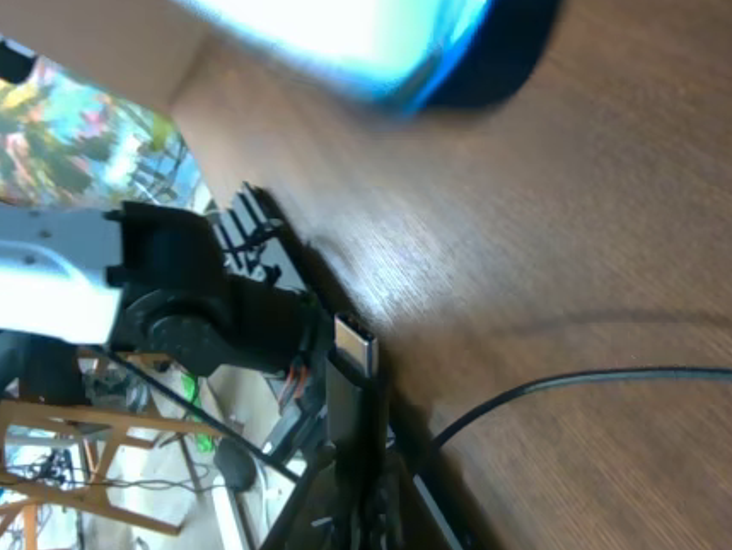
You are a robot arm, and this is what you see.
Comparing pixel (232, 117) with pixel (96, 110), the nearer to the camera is pixel (232, 117).
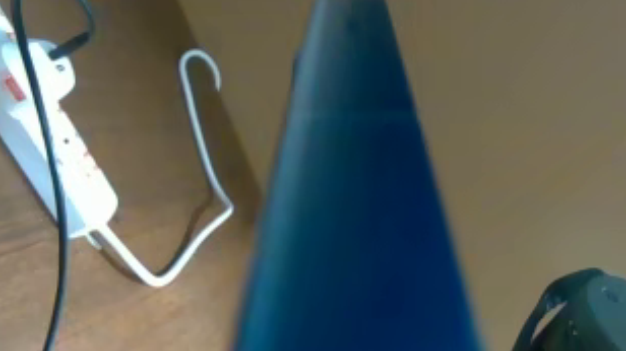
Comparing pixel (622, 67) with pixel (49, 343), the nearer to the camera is pixel (49, 343).
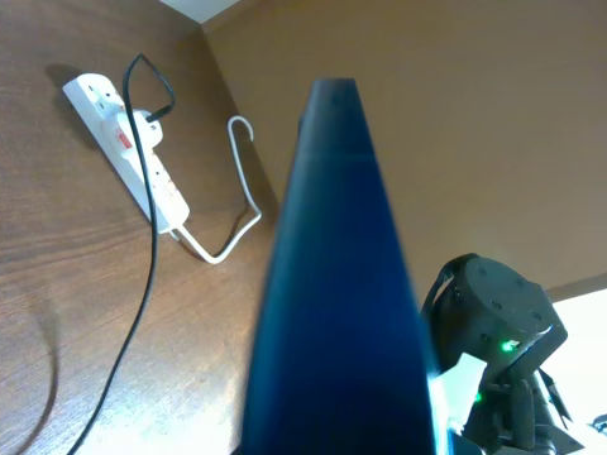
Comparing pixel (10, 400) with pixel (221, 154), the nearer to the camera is pixel (10, 400).
